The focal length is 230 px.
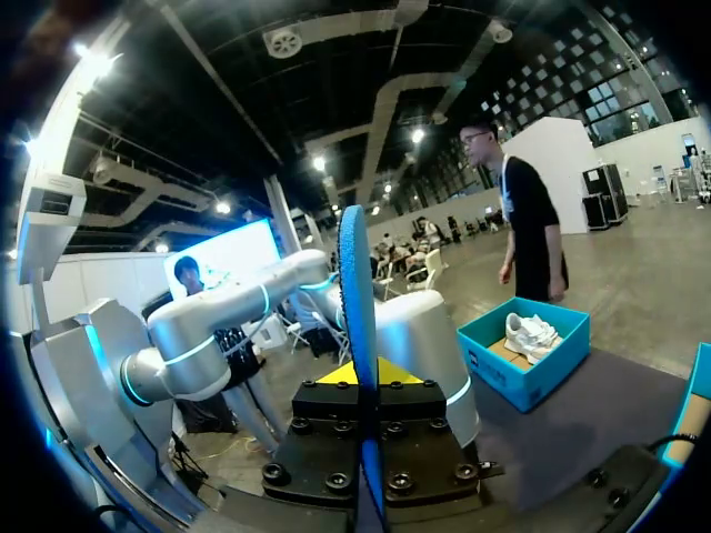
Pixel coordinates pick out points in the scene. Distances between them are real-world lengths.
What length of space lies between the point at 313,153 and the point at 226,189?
2.401m

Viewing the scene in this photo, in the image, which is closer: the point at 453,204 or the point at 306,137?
the point at 306,137

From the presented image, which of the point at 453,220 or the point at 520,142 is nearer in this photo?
the point at 520,142

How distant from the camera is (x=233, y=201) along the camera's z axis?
5063 millimetres

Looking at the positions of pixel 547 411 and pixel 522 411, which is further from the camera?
pixel 522 411

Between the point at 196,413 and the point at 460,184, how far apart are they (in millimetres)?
8205

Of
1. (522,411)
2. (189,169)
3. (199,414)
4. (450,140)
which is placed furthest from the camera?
(450,140)

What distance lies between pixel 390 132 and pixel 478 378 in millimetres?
6472

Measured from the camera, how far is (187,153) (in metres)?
3.045

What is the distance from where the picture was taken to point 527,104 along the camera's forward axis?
12.206ft

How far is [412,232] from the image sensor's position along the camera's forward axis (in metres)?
6.547

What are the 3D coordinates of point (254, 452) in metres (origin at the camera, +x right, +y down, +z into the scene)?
(-1.042, 1.611, 1.436)

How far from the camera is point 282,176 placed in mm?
5530

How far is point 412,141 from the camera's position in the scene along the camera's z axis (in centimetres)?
608.9

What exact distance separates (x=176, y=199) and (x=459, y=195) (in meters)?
7.664

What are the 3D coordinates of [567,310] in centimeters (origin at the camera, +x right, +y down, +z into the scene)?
(59.4, 11.4, 51.8)

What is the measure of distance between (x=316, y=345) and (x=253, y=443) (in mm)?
1921

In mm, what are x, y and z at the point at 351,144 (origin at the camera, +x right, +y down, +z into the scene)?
(-528, -3452, 5621)

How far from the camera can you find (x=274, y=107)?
3.416 meters

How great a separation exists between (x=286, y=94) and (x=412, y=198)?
4.688 metres

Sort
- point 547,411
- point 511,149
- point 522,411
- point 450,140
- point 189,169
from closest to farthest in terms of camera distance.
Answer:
point 547,411, point 522,411, point 189,169, point 511,149, point 450,140

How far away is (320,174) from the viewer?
19.752 ft

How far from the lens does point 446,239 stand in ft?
22.200
